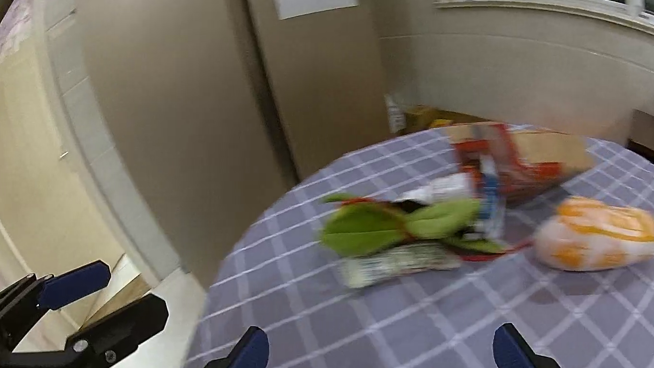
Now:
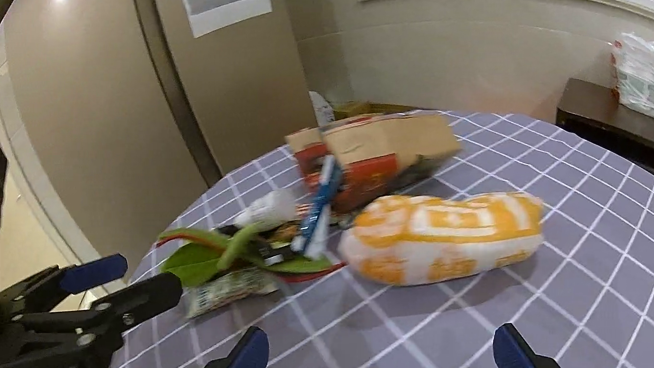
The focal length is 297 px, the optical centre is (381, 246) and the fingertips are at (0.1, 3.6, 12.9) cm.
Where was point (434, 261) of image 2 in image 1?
[606, 252]
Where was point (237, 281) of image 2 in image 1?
[418, 254]
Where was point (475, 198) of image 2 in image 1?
[621, 209]
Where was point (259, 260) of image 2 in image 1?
[451, 236]
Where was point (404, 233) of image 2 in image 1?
[596, 226]
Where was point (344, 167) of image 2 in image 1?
[532, 165]
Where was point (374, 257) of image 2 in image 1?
[575, 242]
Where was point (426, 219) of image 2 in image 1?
[607, 218]
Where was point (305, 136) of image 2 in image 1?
[463, 130]
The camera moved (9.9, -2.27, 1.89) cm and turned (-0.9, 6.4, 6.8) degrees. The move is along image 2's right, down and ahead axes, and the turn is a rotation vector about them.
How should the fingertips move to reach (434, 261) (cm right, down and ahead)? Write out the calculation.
Match in image 1: (606, 252)
Lens distortion: too large to triangulate
Depth by eye ~ 14.5 cm
Right of the camera = (x - centre x) * depth / focal length = (434 - 381) * 14.5 / 297 = 2.6 cm
Down from the camera = (y - centre y) * depth / focal length = (261 - 246) * 14.5 / 297 = 0.7 cm
Offset = (right, down, depth) - fingertips = (2.6, 0.7, 14.5) - (0.1, 3.6, 12.9) = (2.5, -2.9, 1.6) cm
Is that point where the fingertips would close? no
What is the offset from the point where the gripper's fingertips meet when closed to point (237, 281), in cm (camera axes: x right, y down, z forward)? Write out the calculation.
Match in image 1: (418, 254)
Lens distortion: too large to triangulate
Depth by eye ~ 18.1 cm
Right of the camera ~ -9.7 cm
Down from the camera ~ 2.4 cm
Offset = (right, down, depth) - fingertips = (-9.7, 2.4, 18.1) - (0.1, 3.6, 12.9) = (-9.8, -1.2, 5.2) cm
Is that point where the fingertips would close? no
